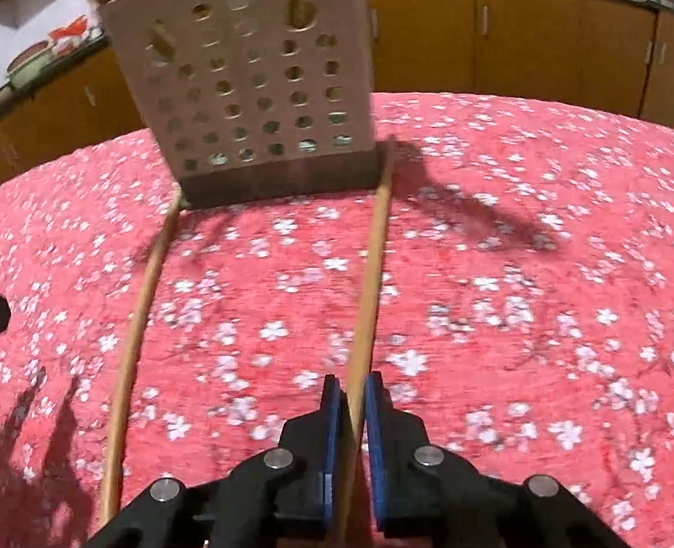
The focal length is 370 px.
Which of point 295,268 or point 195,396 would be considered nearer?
point 195,396

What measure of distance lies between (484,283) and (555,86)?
1.421m

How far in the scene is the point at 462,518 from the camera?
0.183 ft

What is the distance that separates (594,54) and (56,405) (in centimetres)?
164.2

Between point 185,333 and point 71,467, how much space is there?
0.085 meters

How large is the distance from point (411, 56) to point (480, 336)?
1.267m

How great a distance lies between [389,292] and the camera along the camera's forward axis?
0.510 feet

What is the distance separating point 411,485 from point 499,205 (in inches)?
6.31

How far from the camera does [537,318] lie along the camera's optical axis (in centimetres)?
13.5

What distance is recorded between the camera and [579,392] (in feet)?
0.363

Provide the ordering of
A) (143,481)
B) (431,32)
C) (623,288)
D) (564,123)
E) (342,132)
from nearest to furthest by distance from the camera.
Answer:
(143,481) < (623,288) < (342,132) < (564,123) < (431,32)

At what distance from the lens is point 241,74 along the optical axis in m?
0.158

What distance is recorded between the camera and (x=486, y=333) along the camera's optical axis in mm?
135

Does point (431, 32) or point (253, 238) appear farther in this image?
point (431, 32)

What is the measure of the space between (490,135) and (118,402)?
10.96 inches

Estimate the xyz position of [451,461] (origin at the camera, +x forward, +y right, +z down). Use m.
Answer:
(0.073, 0.026, 0.042)

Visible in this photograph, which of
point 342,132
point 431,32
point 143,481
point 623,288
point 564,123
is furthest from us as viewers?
point 431,32

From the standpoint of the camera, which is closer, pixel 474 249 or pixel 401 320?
pixel 401 320

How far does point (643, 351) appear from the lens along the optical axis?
11.4 cm

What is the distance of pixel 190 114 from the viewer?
0.573 ft

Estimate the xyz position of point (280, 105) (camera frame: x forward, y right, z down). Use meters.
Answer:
(0.173, -0.029, -0.086)

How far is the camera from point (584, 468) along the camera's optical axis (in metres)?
0.092

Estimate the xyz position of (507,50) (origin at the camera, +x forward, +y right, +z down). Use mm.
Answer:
(1037, 588, -803)
